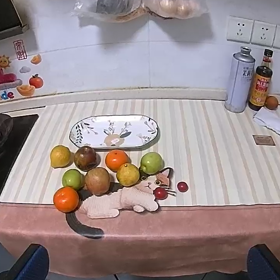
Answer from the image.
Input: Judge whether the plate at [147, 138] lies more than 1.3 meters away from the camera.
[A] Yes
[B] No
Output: [B]
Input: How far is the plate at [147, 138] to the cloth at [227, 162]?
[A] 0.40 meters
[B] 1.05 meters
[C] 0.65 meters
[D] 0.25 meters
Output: [D]
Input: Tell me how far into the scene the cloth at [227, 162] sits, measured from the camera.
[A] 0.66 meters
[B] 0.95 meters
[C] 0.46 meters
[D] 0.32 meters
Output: [A]
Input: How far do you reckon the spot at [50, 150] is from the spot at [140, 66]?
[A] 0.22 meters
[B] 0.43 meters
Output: [B]
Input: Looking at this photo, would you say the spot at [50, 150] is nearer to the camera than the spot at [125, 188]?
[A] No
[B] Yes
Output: [A]
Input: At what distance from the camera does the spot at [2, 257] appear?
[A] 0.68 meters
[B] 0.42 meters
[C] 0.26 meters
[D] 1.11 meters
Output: [A]
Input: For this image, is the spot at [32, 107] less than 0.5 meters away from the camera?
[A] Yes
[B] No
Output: [B]
